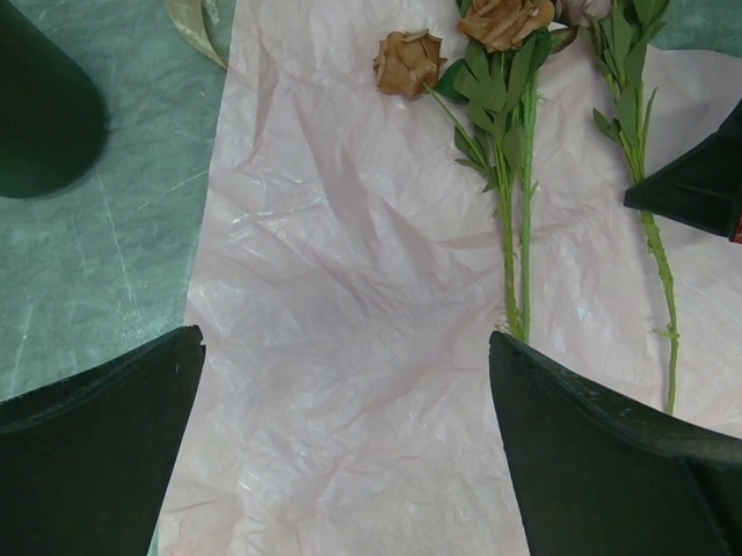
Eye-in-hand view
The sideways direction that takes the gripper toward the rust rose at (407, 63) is right.
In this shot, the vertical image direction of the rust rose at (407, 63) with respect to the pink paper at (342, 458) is up.
